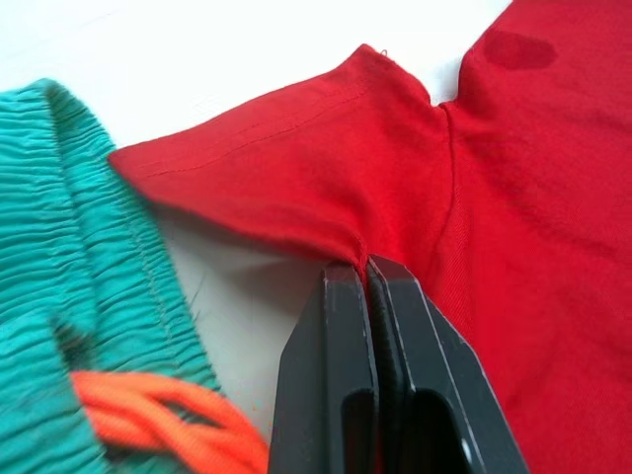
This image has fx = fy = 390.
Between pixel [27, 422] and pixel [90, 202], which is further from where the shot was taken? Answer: pixel [90, 202]
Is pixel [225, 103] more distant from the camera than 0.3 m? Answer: no
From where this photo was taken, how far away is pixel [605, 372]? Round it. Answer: 0.09 m
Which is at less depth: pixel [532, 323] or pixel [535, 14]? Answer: pixel [532, 323]
